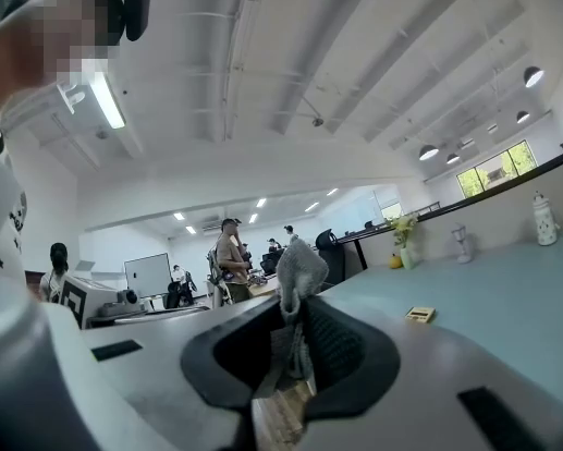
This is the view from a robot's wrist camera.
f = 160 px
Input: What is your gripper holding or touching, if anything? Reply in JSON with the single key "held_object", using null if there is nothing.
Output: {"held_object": "grey cloth"}
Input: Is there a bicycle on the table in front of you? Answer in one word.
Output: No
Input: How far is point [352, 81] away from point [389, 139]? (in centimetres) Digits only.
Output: 264
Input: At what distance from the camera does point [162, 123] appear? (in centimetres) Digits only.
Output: 209
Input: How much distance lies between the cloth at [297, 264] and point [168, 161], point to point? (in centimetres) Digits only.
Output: 333
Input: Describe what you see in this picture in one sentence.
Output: A black gripper holds a grey cloth above a table in a bright, white-ceilinged workspace, with several people in the background and a vase of flowers on a pale blue-green surface to the right.
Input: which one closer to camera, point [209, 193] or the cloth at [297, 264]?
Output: cloth at [297, 264]
